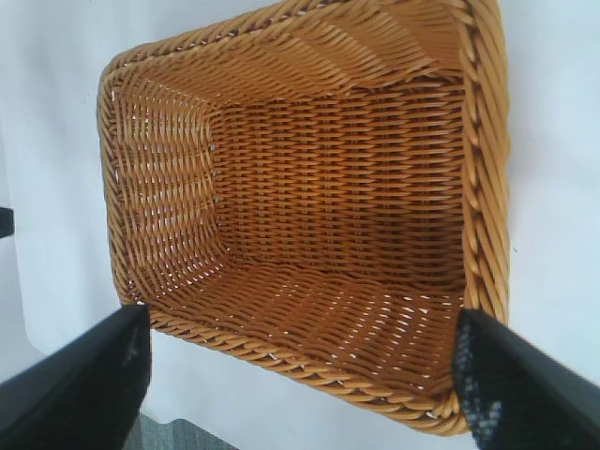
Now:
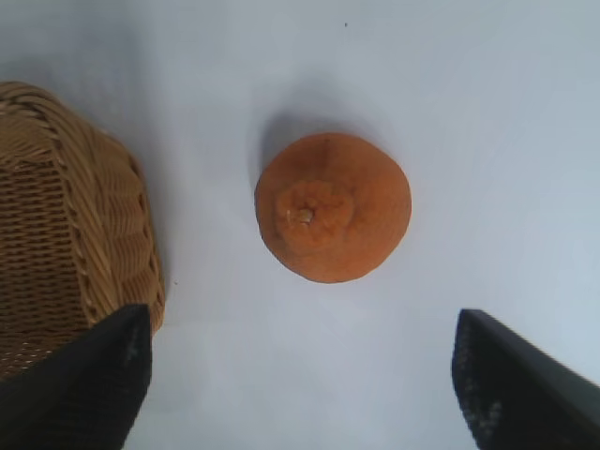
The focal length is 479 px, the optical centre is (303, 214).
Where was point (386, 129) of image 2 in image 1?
out of view
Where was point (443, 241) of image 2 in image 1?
out of view
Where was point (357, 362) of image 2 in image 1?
out of view
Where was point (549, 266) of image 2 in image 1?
out of view
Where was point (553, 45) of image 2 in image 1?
out of view
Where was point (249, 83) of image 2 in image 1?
out of view
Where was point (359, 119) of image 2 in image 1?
out of view
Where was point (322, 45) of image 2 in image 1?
out of view
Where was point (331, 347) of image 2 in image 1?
out of view
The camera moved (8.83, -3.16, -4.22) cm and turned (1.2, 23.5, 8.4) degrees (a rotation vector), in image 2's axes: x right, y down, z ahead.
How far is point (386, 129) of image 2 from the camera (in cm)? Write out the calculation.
In image 1: out of view, so can't triangulate
Estimated depth ≈ 27.5 cm
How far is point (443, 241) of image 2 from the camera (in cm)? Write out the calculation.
In image 1: out of view, so can't triangulate
Estimated depth ≈ 27.6 cm
